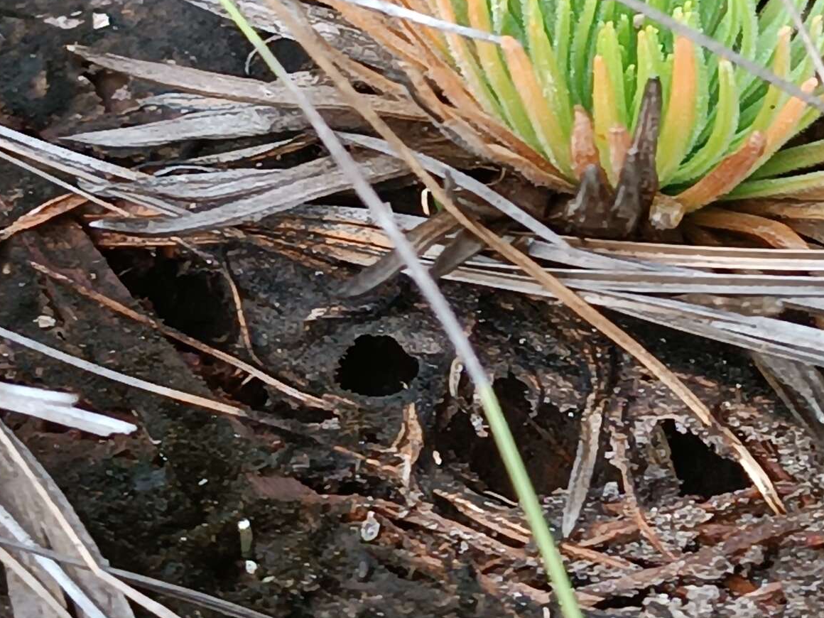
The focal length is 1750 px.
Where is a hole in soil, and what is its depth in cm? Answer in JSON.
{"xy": [529, 435], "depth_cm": 24.0}
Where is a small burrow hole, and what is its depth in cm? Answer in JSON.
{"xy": [700, 464], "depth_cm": 23.9}
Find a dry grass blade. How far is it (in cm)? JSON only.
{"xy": [539, 271], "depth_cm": 23.0}
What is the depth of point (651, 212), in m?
0.245
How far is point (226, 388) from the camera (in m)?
0.238
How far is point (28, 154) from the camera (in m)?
0.248
